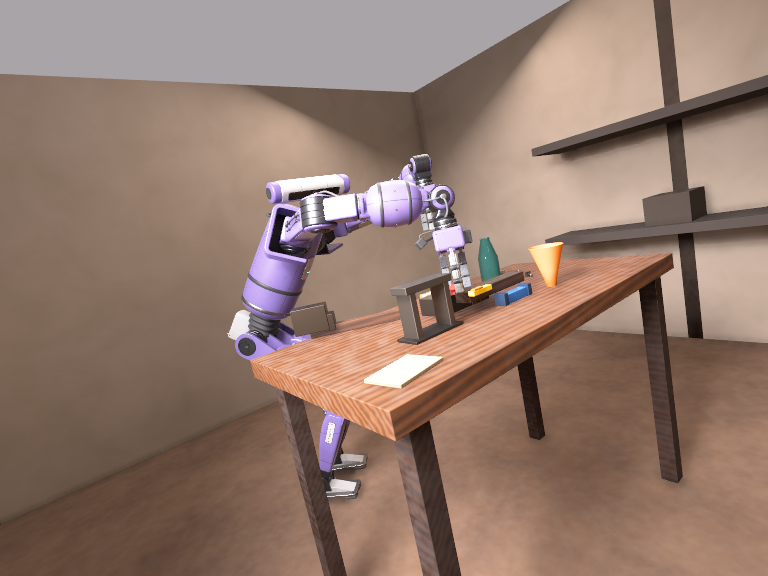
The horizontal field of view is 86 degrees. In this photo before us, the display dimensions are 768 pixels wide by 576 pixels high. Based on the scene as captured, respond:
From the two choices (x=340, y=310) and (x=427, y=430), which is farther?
(x=340, y=310)

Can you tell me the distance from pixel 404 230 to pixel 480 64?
56.40 inches

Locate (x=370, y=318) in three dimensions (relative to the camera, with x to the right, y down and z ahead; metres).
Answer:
(-0.039, 0.088, 1.187)

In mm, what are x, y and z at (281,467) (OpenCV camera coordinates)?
(-509, 891, 2040)

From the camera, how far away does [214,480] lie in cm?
205.0

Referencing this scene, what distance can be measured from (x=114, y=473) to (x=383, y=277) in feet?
7.416

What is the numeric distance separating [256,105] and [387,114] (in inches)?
46.80

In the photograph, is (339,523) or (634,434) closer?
(339,523)

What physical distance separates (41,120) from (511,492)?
2.889 m

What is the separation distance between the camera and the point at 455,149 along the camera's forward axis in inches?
140.58

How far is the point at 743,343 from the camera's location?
2.323 meters

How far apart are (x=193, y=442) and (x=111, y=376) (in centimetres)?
62.2

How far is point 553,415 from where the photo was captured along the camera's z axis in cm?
199.1

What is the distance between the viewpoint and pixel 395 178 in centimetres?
363.6

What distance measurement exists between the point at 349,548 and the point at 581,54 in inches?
118.41

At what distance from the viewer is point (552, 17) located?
269.8 centimetres

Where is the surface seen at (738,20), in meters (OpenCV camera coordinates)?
(1.758, -1.327, 2.038)

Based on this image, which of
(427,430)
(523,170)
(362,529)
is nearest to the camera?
(427,430)

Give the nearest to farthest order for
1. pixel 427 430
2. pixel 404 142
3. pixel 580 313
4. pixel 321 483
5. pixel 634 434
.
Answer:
pixel 427 430 → pixel 580 313 → pixel 321 483 → pixel 634 434 → pixel 404 142

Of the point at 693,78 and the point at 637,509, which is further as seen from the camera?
the point at 693,78

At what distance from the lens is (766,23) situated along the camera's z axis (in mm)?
1968

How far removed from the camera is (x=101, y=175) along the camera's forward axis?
233.1 centimetres

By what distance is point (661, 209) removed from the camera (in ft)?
7.358
